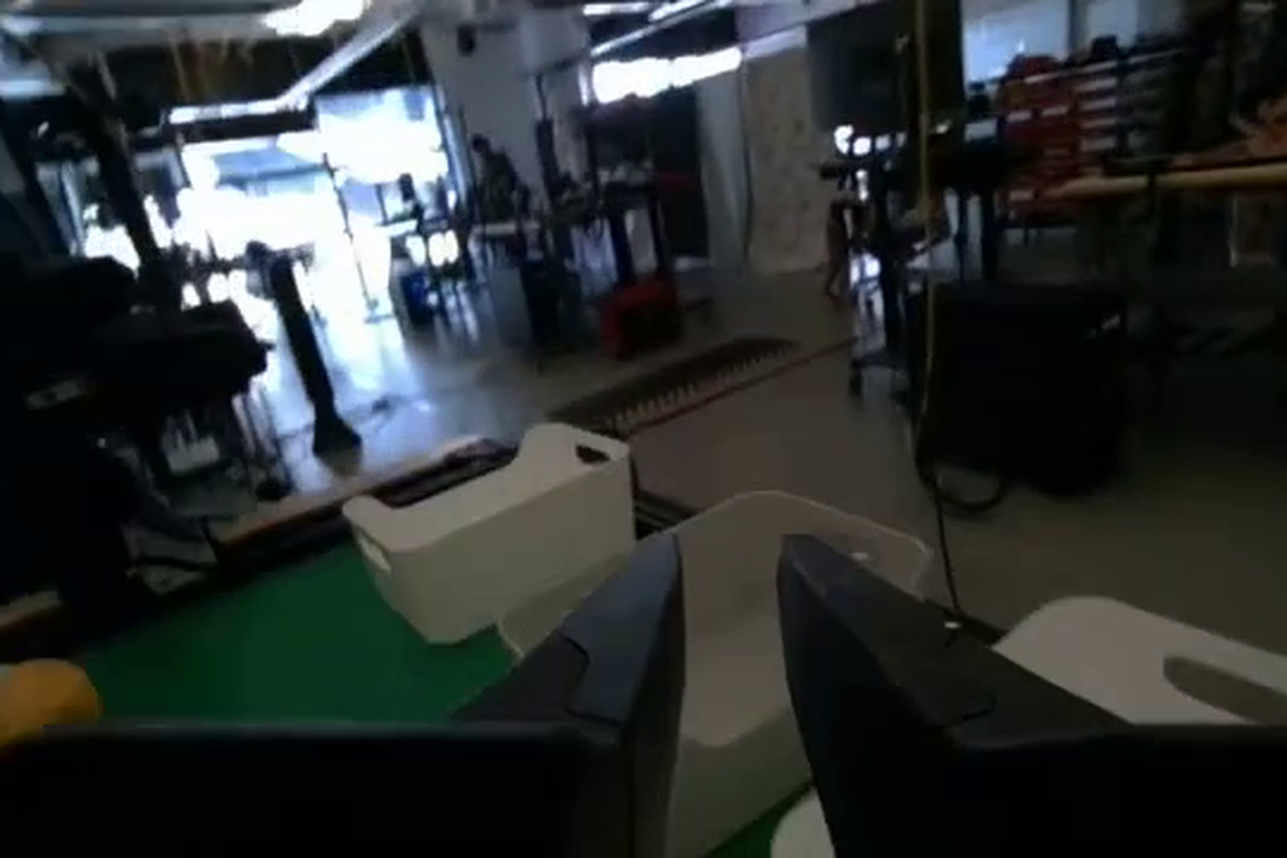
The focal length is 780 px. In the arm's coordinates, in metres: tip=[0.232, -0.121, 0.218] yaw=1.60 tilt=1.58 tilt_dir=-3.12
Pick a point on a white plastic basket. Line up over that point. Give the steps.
White plastic basket: pixel (740, 775)
Spot straight below the gripper: below the picture
Offset right in the picture ≈ -0.012 m
Offset up in the picture ≈ 0.168 m
Picture right, in the arm's axes = (cos(yaw), sin(yaw)) = (cos(1.60), sin(1.60)) = (-0.029, 1.000)
Picture up, in the arm's axes = (-sin(yaw), cos(yaw)) = (-1.000, -0.029)
Move = offset right × picture right + offset up × picture up = -0.012 × (-0.029, 1.000) + 0.168 × (-1.000, -0.029) = (-0.168, -0.017) m
New position = tip + move = (0.232, -0.121) + (-0.168, -0.017) = (0.064, -0.138) m
Length of the move = √((-0.168)² + (-0.017)²) = 0.169 m
Lined up before the move (within 0.02 m)? 0.169 ≥ 0.02, so no
